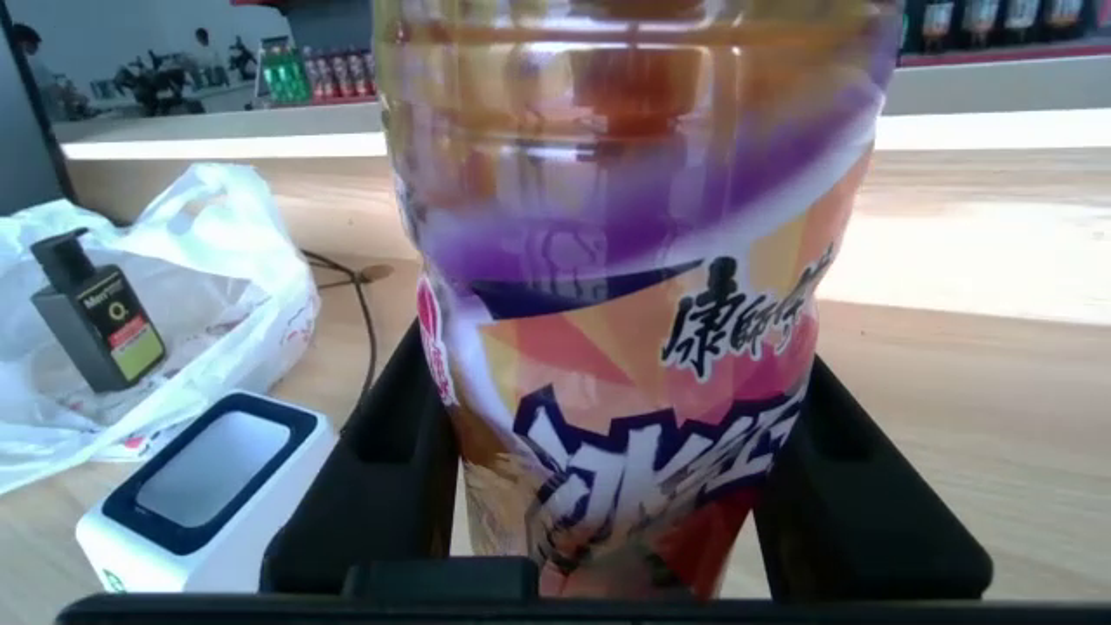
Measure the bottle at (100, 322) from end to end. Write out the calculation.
True size: about 14.0 cm
Endpoints: (45, 240), (138, 378)
Size in the image = sqrt((138 - 45)^2 + (378 - 240)^2) = 166 px
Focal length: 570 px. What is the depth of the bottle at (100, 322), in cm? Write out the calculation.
Depth = focal length * true size / size in the image = 570 * 14.0 / 166 = 48.1 cm
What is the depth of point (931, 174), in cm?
36.9
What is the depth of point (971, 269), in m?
0.393
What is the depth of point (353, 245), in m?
0.714
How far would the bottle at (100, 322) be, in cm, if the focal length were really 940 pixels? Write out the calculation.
Depth = focal length * true size / size in the image = 940 * 14.0 / 166 = 79.3 cm
